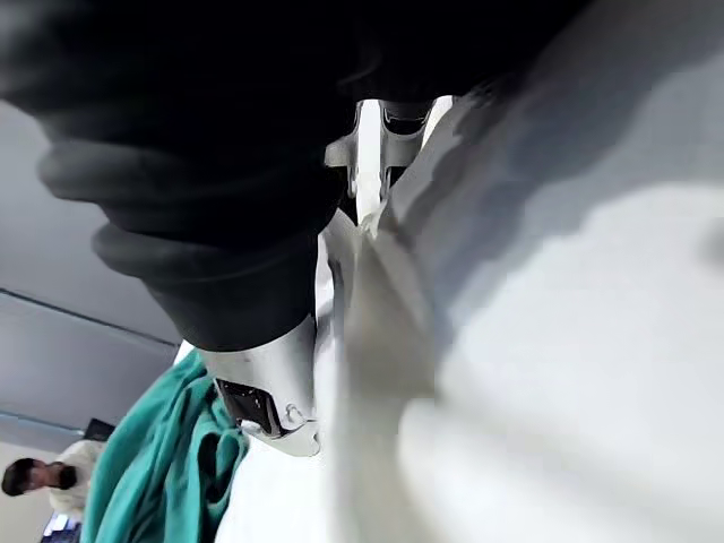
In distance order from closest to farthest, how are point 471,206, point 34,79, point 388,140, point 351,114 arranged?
point 34,79 → point 351,114 → point 471,206 → point 388,140

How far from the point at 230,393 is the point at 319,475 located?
2.9 cm

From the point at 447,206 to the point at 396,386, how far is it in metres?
0.05

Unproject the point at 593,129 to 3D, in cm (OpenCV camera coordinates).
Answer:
(4.6, -3.0, 6.5)

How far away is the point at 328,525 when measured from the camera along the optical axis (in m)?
0.07

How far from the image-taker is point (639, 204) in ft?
0.18

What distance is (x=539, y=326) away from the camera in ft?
0.18

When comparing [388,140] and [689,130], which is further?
[388,140]

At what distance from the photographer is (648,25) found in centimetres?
6.3

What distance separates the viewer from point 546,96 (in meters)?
0.07

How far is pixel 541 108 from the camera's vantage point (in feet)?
0.25

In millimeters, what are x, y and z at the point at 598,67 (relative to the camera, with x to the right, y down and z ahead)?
(49, -43, 68)

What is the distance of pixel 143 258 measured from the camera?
54 millimetres

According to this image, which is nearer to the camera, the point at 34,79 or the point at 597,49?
the point at 34,79

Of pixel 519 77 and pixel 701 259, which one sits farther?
pixel 519 77

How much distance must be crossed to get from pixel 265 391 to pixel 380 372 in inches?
1.08

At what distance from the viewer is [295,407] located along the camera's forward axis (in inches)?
3.26

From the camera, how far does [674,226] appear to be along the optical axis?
50mm

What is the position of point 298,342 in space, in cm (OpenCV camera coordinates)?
(-1.3, 1.3, 7.7)

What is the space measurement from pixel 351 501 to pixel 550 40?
11.1cm

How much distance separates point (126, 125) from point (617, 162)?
0.252ft

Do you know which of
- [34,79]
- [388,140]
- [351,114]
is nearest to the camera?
[34,79]
